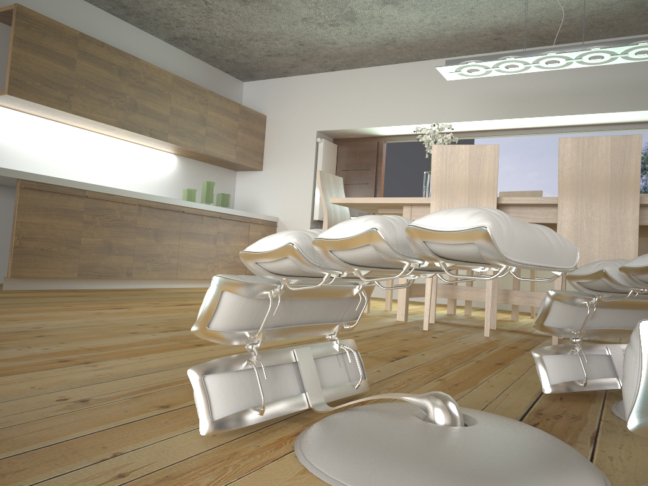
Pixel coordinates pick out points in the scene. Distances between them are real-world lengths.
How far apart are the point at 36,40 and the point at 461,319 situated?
3.65m

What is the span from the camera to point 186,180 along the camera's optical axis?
19.8 feet

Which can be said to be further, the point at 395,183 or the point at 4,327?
the point at 395,183

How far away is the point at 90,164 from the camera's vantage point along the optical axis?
16.3 feet

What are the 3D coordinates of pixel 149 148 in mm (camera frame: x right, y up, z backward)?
(-1730, 772, -5566)

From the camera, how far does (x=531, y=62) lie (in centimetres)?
370

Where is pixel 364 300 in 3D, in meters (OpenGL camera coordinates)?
(0.10, -0.19, -1.41)

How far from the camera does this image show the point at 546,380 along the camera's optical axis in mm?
1554

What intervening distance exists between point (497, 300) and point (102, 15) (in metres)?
4.18

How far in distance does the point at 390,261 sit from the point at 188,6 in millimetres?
4599

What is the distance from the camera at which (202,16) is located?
198 inches

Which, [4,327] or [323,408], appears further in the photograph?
[4,327]

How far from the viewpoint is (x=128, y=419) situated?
1.11m

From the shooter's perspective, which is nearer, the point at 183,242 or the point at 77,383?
the point at 77,383

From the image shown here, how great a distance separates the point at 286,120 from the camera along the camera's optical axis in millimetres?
6497

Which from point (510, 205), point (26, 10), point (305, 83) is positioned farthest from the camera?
point (305, 83)

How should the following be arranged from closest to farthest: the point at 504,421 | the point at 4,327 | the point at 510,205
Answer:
the point at 504,421, the point at 4,327, the point at 510,205

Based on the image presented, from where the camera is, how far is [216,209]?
548 centimetres

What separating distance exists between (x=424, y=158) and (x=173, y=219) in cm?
276

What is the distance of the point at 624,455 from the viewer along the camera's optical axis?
1.09 metres

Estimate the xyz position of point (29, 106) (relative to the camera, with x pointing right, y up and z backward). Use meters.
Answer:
(-2.22, 0.90, -4.22)

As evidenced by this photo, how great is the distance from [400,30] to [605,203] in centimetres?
296

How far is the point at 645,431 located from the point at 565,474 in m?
0.32
